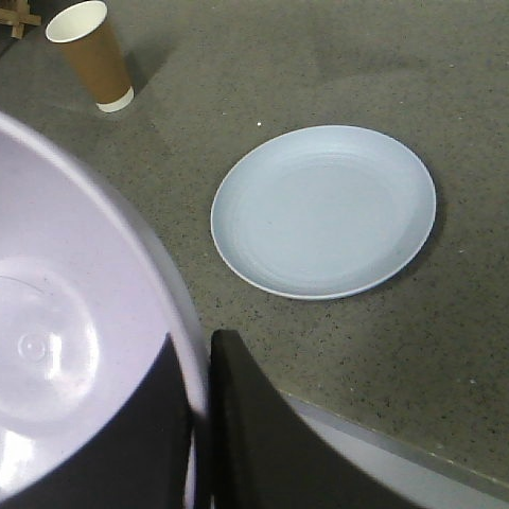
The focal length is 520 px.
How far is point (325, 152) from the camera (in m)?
0.59
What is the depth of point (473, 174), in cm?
53.3
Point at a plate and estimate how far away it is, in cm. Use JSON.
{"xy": [325, 211], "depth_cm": 54.8}
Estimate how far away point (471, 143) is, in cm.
55.6
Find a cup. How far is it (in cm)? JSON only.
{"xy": [82, 32], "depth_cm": 73.5}
